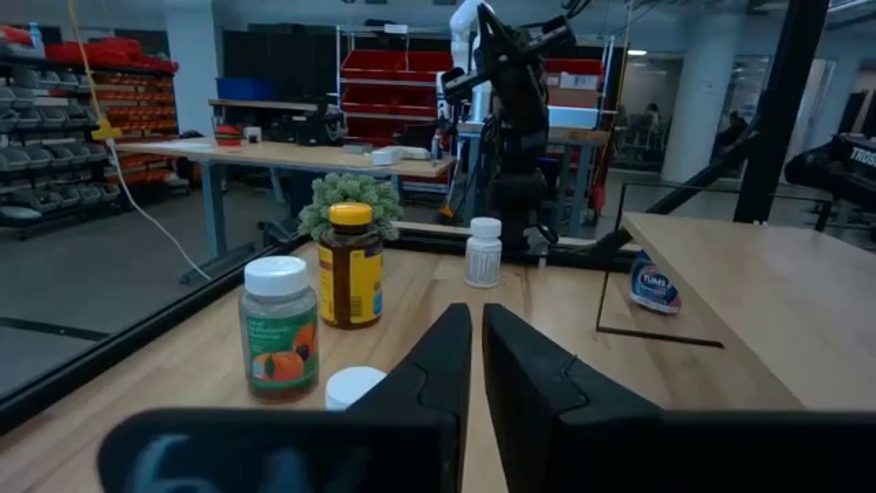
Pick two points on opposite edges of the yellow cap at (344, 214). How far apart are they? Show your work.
Physical size ≈ 4.4 cm
Edges: (330, 214), (371, 214)
Apparent size = 371 − 330 = 41 px
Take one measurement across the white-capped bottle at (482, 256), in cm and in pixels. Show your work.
Physical size ≈ 10.0 cm
Edges: (480, 287), (486, 219)
Apparent size = √((486 − 480)² + (287 − 219)²) = 68 px
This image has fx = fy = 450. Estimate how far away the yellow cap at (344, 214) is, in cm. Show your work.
Depth = focal length × physical size ÷ apparent size = 450 × 4.4 ÷ 41 = 48.3 cm
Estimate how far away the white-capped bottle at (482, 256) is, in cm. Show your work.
Depth = focal length × physical size ÷ apparent size = 450 × 10.0 ÷ 68 = 66.2 cm
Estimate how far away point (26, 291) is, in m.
2.47
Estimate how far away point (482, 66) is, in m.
0.58
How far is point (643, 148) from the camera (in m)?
4.75
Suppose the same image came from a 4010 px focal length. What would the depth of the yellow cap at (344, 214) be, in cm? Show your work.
Depth = focal length × physical size ÷ apparent size = 4010 × 4.4 ÷ 41 = 430.3 cm
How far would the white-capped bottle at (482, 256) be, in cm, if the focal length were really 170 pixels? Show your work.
Depth = focal length × physical size ÷ apparent size = 170 × 10.0 ÷ 68 = 25.0 cm
